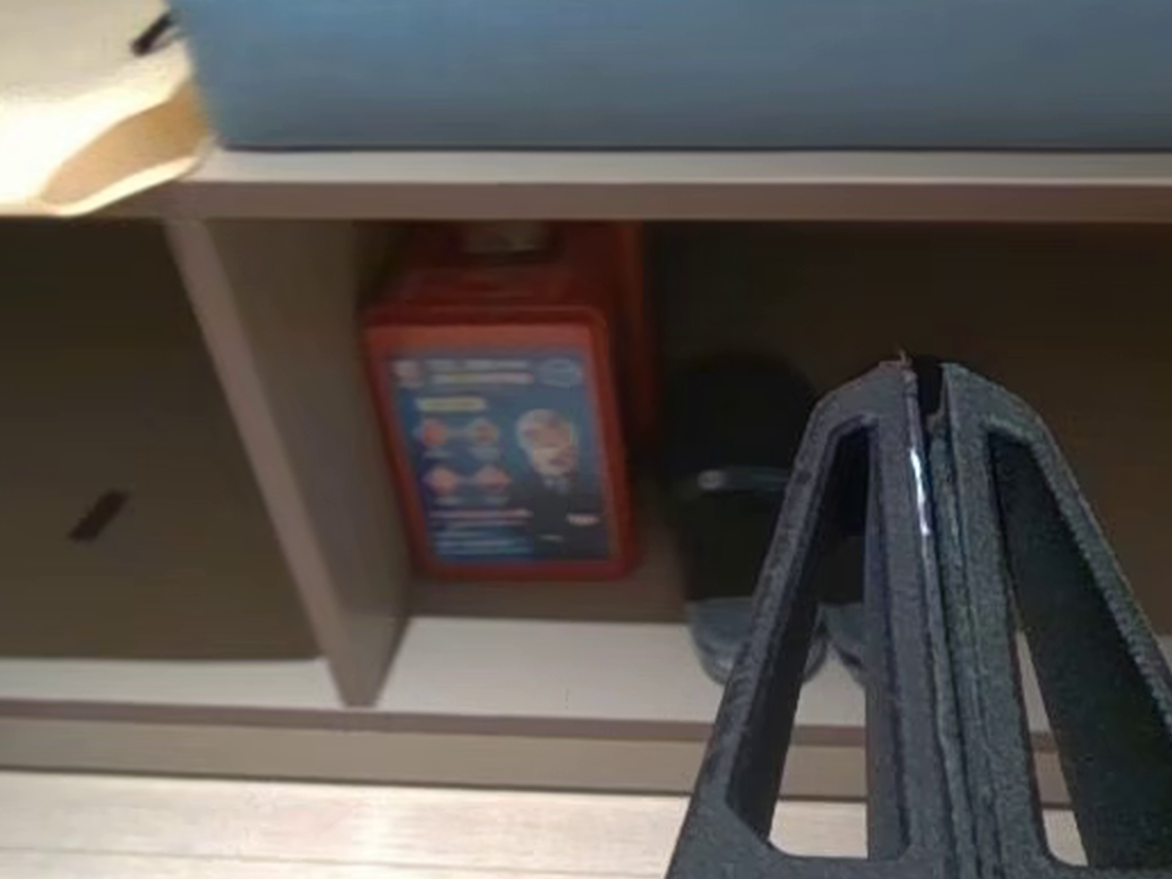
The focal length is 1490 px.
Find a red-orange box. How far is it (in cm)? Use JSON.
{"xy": [489, 341], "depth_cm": 81.3}
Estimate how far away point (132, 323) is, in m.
1.132
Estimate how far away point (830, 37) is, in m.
0.589
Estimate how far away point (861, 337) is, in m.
1.094
